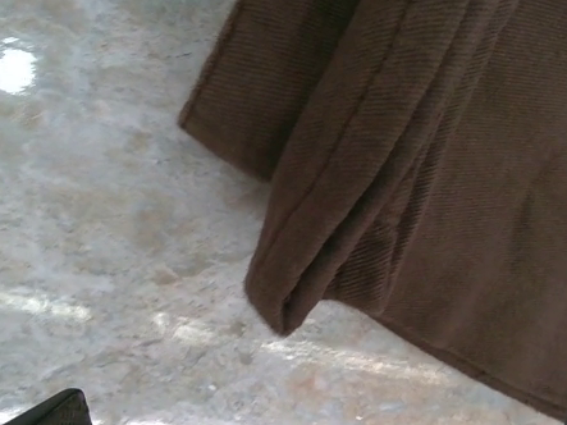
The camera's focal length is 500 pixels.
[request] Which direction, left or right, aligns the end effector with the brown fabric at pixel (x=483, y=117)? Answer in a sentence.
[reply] To grasp the brown fabric, the jaws have to slide right.
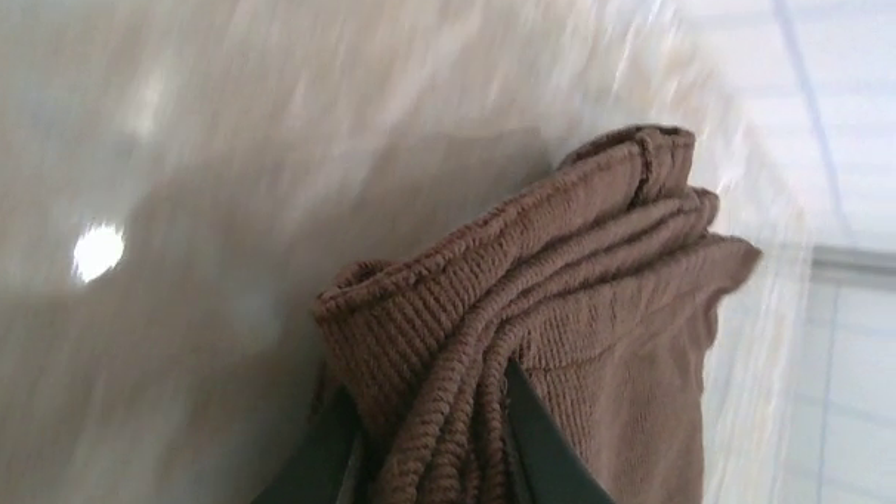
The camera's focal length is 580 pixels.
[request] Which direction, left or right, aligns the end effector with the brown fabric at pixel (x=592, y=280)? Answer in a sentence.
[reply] To grasp the brown fabric, the jaws have to slide right.
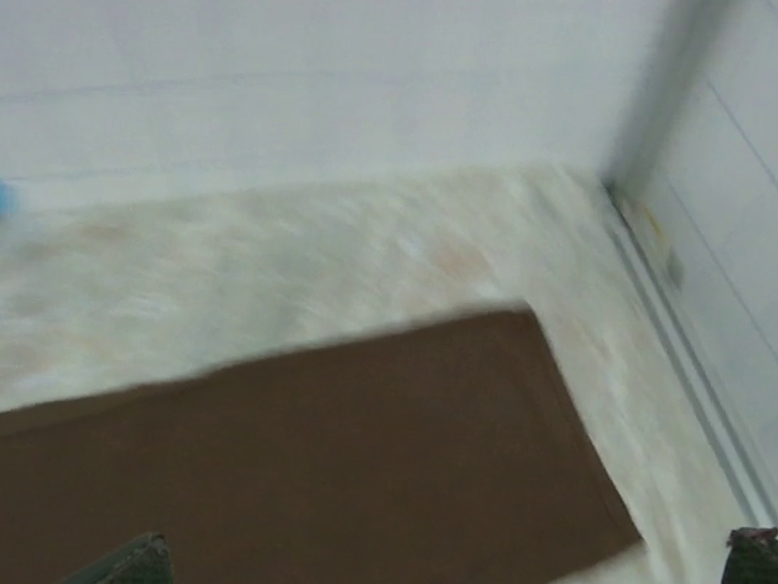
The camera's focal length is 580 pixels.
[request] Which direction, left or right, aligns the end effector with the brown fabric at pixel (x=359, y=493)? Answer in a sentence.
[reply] To grasp the brown fabric at pixel (x=359, y=493), the jaws have to slide left.
